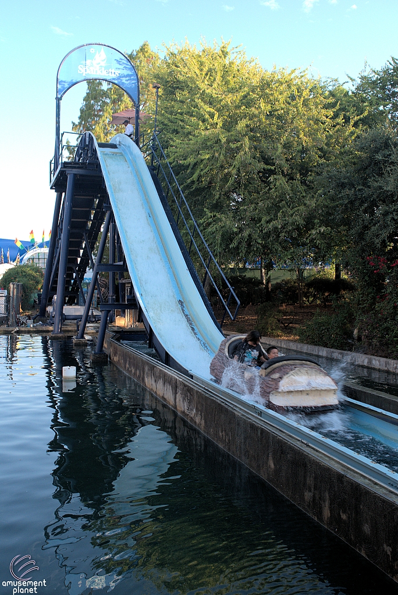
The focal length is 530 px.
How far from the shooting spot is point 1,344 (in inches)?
748

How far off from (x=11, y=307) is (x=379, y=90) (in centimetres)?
1845

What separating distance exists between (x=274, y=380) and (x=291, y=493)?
2299mm

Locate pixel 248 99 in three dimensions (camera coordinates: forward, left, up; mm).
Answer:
(20969, -1932, 7808)

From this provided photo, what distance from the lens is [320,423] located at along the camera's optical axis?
7375 millimetres

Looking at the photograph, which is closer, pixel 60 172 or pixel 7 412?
pixel 7 412

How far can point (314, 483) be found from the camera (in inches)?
193

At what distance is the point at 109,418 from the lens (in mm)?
9086

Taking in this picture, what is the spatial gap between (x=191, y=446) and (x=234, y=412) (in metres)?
1.07

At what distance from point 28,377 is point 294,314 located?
15.0 metres

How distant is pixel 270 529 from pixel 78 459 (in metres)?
2.99

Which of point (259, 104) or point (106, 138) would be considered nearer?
point (259, 104)

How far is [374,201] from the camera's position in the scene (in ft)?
50.0

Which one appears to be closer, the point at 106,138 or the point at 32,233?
the point at 106,138

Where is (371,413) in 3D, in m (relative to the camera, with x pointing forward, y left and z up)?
(7.52, -2.43, -1.64)

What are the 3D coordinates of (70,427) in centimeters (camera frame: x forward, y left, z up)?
(843, 203, -206)

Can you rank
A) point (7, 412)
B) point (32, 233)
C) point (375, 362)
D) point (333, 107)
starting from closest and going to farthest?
1. point (7, 412)
2. point (375, 362)
3. point (333, 107)
4. point (32, 233)

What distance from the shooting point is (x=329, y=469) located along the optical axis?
15.3 feet

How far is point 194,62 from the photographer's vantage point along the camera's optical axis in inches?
898

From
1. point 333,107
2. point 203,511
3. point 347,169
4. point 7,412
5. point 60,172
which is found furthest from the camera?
point 333,107

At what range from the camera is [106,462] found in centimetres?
680

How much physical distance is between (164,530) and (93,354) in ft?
36.2

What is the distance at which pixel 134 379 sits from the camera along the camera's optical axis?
12602 millimetres
